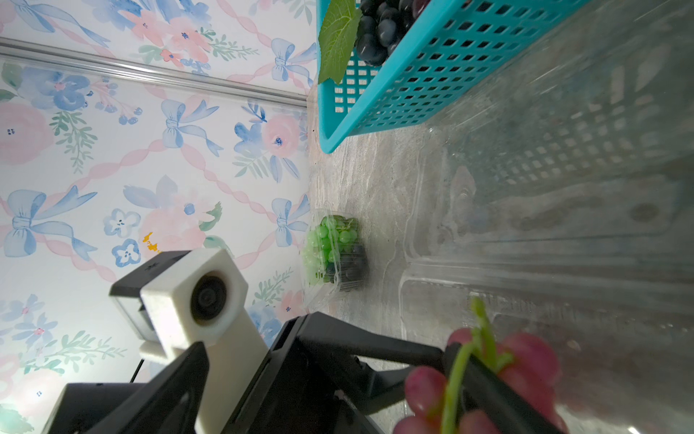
If the gripper had to move its fingertip point to the leaf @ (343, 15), what x, y, z displacement in centimetres along the camera axes (x right, y down, z forward) would that be?
=> 0.8, -23.5, 14.3
